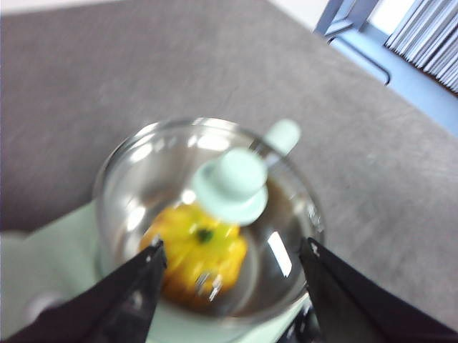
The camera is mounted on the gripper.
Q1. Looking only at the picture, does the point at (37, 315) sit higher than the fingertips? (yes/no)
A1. No.

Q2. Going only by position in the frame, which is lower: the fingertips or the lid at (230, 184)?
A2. The fingertips.

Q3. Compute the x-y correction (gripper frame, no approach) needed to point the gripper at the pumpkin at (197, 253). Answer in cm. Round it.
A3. Left by 3 cm, down by 7 cm.

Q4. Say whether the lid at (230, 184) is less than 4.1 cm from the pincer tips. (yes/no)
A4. No.

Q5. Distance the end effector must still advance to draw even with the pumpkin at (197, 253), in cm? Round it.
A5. 10 cm.

